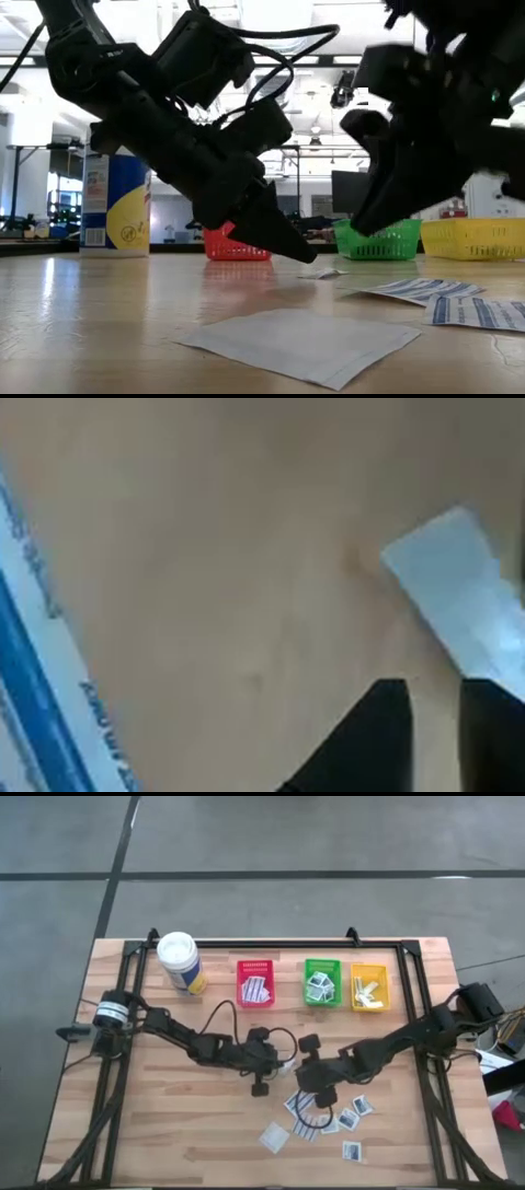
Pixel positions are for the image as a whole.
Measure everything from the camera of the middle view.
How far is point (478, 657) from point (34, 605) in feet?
0.263

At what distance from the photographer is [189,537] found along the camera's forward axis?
0.145 m

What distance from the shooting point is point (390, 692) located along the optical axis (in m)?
0.102

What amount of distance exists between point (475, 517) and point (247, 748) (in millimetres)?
65

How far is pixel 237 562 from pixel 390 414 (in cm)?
4.4

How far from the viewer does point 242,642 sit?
143 mm

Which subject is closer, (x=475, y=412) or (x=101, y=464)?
(x=101, y=464)

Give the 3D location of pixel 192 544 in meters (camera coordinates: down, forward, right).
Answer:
(-0.009, 0.145, -0.012)

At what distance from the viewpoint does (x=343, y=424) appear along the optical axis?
15.7 cm

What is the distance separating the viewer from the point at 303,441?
154 mm

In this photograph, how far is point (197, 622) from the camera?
0.466 ft

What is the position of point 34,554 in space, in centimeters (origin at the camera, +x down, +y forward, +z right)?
(-0.6, 13.7, -3.6)

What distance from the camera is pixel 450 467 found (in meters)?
0.162

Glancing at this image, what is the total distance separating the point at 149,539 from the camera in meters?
0.143

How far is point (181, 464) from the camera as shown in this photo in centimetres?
14.7

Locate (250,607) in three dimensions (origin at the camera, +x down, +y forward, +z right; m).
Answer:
(0.002, 0.145, -0.002)

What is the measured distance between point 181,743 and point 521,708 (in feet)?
0.203

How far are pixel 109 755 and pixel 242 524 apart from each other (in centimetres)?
4.5

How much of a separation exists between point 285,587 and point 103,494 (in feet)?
0.113

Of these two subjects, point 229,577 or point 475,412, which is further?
point 475,412
